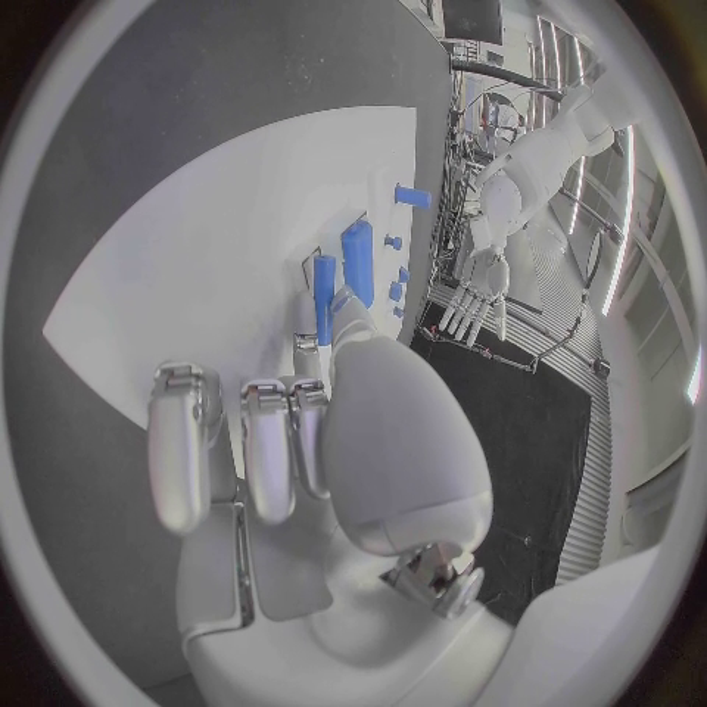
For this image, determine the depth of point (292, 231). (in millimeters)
around 115 millimeters

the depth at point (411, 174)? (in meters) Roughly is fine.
around 0.25 meters

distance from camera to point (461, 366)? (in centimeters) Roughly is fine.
around 104 centimeters

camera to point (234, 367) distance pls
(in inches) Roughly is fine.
around 4 inches

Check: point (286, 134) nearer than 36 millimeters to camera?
no

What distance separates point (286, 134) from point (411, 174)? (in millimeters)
around 244 millimeters

